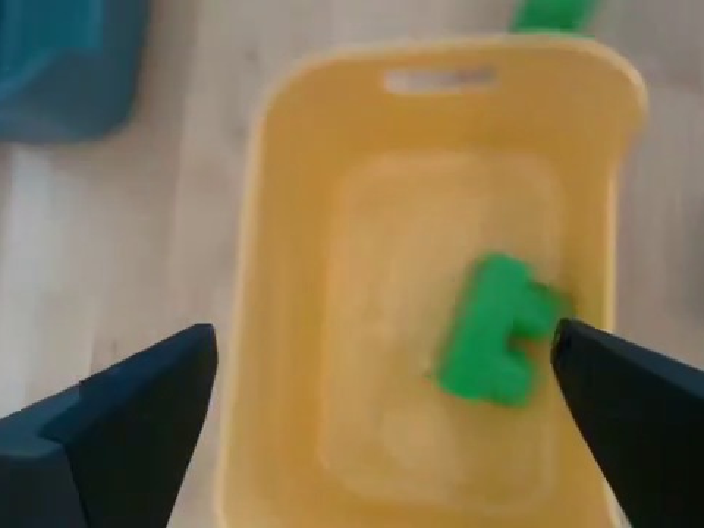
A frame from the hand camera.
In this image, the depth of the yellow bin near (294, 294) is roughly 8.5in.
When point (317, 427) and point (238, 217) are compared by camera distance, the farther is point (238, 217).
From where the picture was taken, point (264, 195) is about 7.4in away.
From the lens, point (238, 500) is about 6.9in away.
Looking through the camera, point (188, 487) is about 10.4in away.
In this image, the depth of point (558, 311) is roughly 8.4in.
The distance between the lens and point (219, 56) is 12.1in.
